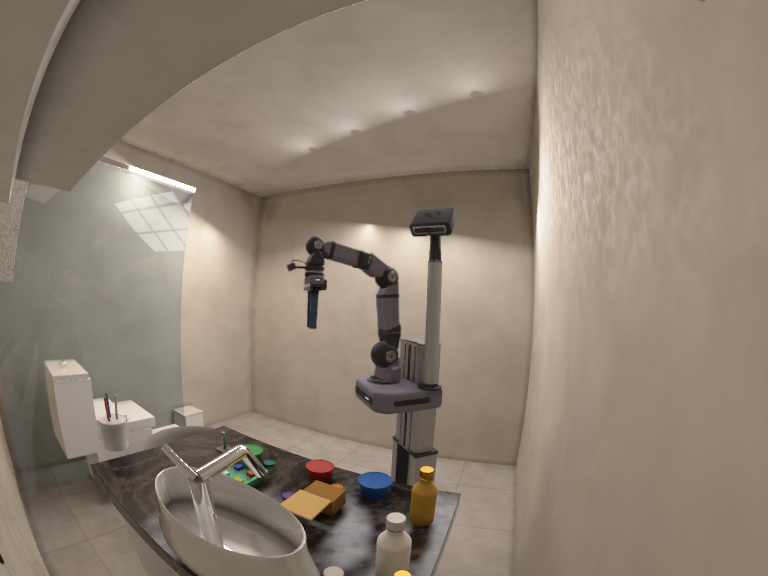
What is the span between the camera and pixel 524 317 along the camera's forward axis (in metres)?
2.340

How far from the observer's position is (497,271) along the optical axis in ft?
8.021

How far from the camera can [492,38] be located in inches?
41.24

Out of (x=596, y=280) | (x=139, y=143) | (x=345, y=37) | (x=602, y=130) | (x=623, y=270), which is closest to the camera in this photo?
(x=623, y=270)

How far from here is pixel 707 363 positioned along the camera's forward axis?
0.680 feet

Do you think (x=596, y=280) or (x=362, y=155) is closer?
(x=596, y=280)

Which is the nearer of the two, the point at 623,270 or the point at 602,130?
the point at 623,270

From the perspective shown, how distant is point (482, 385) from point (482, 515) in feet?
3.523

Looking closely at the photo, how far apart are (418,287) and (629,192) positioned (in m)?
2.256

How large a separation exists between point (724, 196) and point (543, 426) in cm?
142.7

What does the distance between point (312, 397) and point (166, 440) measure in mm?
1697

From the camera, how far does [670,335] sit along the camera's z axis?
0.993ft

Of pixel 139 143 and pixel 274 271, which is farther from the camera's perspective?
pixel 274 271

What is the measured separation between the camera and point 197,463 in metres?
0.826

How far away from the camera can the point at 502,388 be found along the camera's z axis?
2362mm

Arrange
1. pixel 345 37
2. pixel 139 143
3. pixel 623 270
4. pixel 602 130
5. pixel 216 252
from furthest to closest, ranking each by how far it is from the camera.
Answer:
pixel 216 252, pixel 139 143, pixel 345 37, pixel 602 130, pixel 623 270

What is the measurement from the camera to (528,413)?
6.630ft

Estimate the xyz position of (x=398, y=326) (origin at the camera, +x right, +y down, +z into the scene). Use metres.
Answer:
(0.055, 0.146, 1.192)

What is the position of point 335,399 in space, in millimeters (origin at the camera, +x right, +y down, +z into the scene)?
(-471, 1083, 2914)

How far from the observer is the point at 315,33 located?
3.546 ft

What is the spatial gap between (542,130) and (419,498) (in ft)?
5.675

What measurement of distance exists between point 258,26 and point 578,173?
95.9cm

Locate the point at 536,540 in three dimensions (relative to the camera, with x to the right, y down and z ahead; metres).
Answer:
(0.584, 0.967, 0.835)
